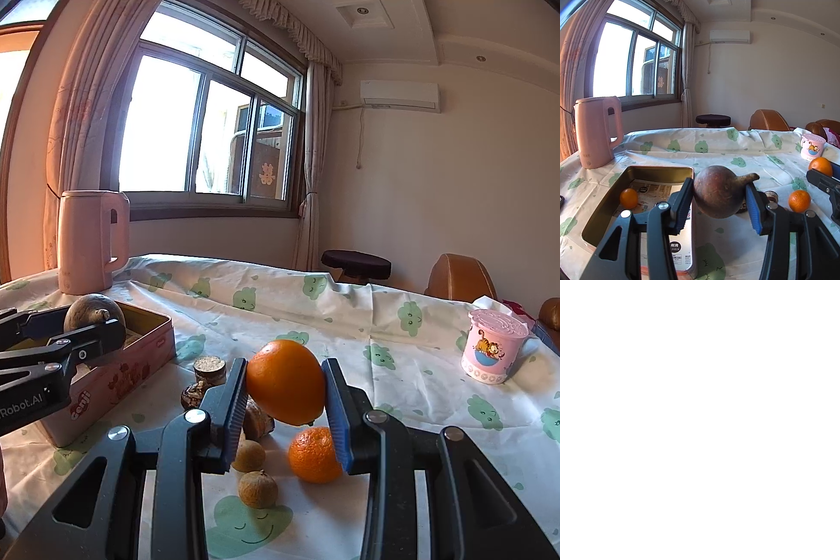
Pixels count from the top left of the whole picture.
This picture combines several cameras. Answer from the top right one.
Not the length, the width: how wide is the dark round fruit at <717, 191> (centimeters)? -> 4.3 cm.
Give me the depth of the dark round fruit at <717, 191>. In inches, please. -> 3.7 in.
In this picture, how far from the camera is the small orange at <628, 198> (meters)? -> 0.172 m.
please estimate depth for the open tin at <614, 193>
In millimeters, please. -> 167 mm.
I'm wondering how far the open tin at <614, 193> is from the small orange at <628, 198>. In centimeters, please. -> 3.3 cm.
